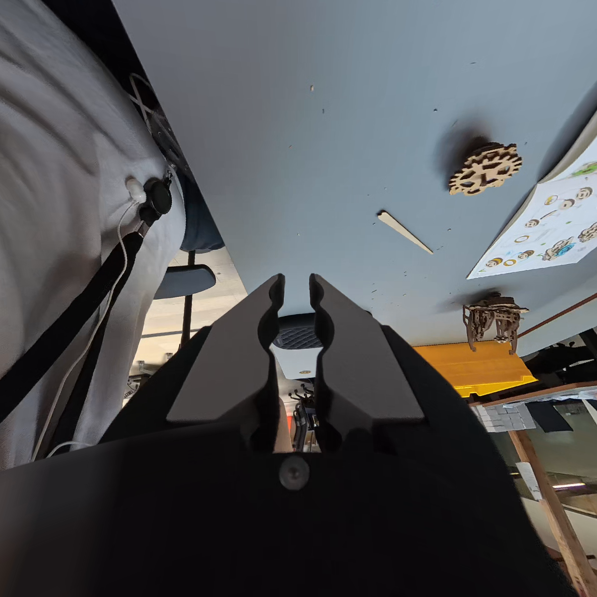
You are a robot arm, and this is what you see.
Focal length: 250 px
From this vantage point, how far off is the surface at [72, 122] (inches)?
6.7in
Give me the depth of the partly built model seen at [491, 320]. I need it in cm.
37.7cm
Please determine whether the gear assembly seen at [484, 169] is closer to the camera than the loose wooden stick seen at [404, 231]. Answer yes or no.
yes
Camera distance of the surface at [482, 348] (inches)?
23.8in
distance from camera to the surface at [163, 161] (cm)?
24.9cm
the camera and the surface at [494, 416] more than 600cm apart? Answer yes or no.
no
